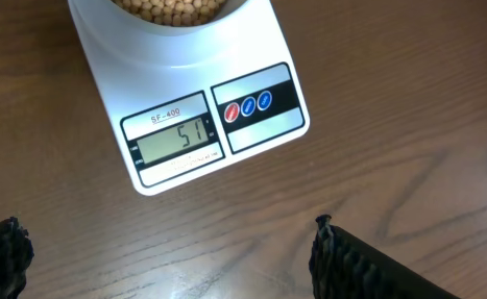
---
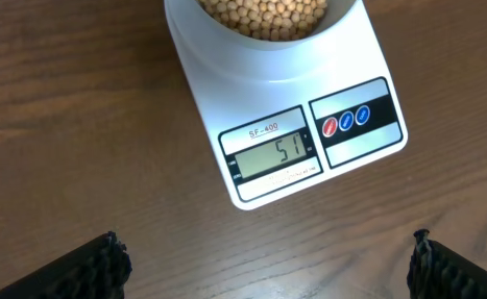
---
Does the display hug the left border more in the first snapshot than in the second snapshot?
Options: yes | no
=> yes
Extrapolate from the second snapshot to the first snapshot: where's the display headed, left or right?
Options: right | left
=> left
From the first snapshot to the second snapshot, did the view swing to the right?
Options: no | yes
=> no
